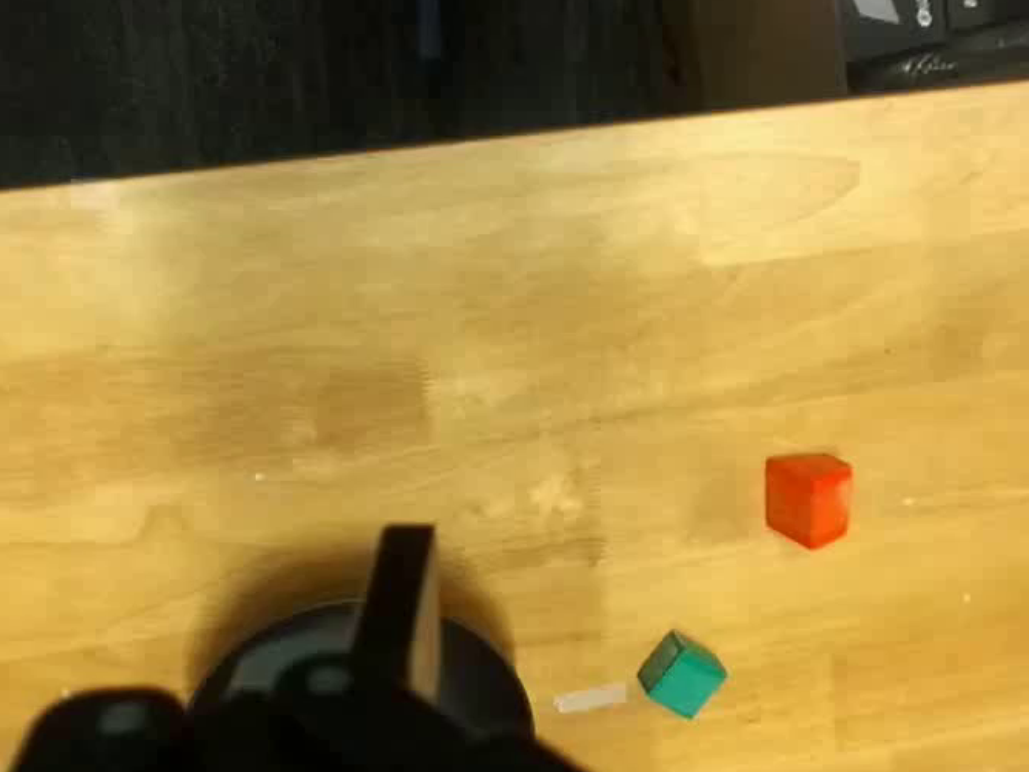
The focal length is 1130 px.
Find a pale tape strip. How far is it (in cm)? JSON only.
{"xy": [590, 698], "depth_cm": 62.3}
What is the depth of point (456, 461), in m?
0.566
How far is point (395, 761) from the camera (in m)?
0.097
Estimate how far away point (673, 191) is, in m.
0.545
